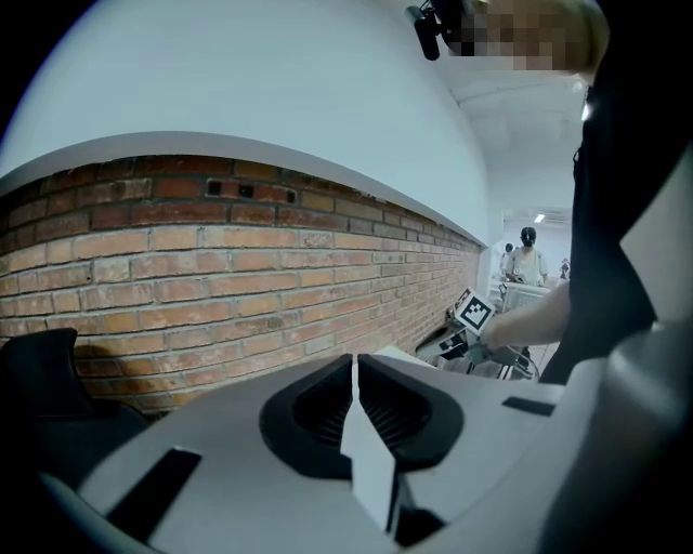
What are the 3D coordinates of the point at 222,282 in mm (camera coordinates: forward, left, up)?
(338, 305, -16)

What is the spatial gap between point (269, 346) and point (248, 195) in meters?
0.416

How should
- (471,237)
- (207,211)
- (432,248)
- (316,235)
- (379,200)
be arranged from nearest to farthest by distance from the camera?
(207,211) → (316,235) → (379,200) → (432,248) → (471,237)

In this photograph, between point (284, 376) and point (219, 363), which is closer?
point (284, 376)

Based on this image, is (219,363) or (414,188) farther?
(414,188)

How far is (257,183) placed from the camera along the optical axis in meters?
0.352

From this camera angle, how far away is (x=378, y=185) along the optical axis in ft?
1.476

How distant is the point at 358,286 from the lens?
0.623 metres

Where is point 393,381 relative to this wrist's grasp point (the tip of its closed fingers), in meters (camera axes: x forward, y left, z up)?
(-0.041, -0.013, 0.003)

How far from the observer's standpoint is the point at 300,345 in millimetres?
492

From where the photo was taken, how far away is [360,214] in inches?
22.81

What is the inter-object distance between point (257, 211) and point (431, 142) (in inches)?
32.67

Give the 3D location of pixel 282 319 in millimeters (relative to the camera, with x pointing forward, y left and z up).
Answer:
(446, 193, -127)

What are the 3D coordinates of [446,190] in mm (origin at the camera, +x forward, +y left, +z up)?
(750, -528, 462)

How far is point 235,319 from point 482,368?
235.8 cm

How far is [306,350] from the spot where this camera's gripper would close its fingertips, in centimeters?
46.7

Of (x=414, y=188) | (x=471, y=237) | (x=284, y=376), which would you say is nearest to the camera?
(x=284, y=376)

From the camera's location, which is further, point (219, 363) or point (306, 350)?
point (306, 350)

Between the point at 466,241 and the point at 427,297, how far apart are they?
3.578ft

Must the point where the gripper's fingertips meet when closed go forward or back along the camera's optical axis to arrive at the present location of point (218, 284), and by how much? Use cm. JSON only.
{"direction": "forward", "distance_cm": 22.2}

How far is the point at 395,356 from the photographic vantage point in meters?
0.719

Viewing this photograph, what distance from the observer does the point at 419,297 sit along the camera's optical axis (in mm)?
966

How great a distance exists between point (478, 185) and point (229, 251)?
2206 mm

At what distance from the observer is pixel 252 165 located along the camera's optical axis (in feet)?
1.095

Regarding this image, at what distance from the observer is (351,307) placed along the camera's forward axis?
612mm

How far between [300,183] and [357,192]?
22.1 cm

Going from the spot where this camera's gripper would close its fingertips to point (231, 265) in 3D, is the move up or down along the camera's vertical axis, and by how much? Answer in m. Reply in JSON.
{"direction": "up", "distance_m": 0.079}
